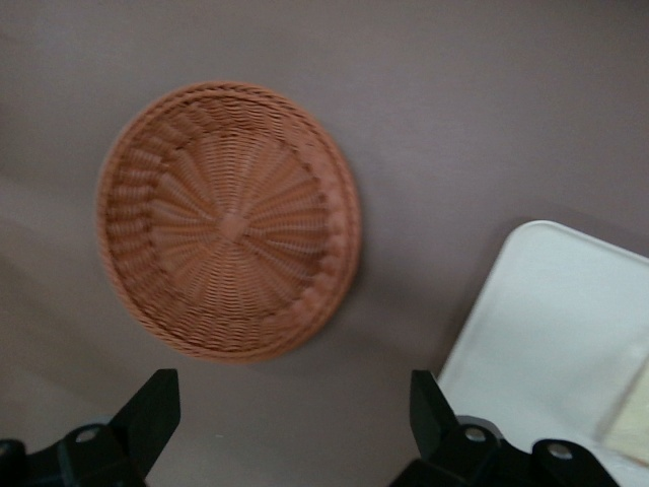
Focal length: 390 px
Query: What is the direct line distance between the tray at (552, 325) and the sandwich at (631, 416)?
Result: I get 121 millimetres.
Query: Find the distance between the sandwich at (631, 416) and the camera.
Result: Maybe 401 millimetres.
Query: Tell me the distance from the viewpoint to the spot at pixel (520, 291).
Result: Roughly 407 millimetres from the viewpoint.
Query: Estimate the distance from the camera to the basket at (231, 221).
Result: The depth is 450 millimetres.
